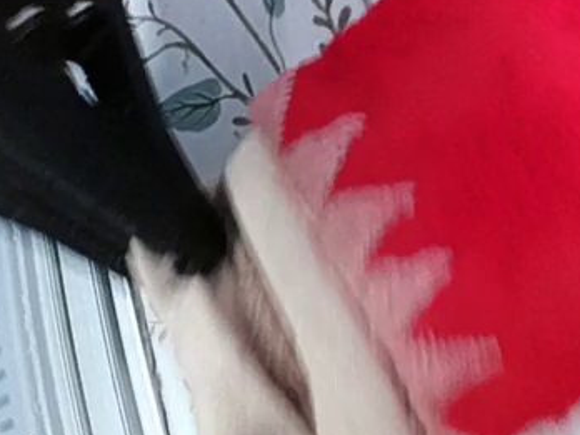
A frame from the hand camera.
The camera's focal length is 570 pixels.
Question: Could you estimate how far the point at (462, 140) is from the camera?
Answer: The point at (462, 140) sits about 10.1 centimeters away.

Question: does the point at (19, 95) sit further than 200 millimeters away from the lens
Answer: No

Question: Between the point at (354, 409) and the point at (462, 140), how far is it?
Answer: Just about 5.5 centimeters.

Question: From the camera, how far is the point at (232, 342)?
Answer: That's 10.7 centimeters.

